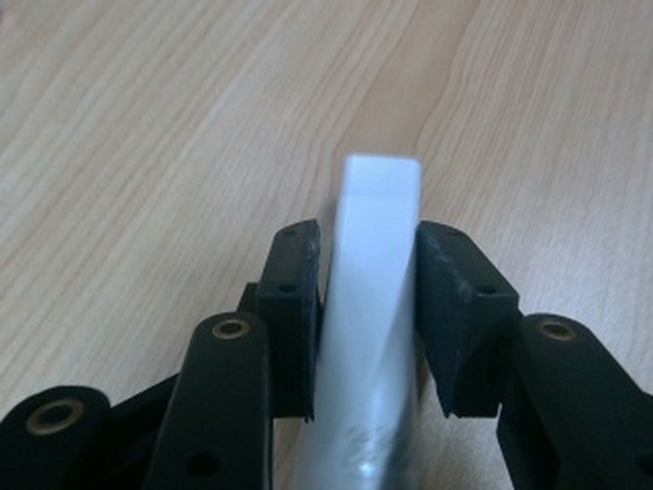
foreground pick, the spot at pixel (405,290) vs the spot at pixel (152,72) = spot at pixel (405,290)
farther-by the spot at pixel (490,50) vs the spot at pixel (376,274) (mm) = 56
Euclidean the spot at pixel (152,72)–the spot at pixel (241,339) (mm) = 121
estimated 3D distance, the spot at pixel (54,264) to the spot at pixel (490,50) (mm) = 155
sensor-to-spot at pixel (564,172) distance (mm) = 131
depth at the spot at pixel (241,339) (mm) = 69
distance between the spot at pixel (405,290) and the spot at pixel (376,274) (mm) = 7
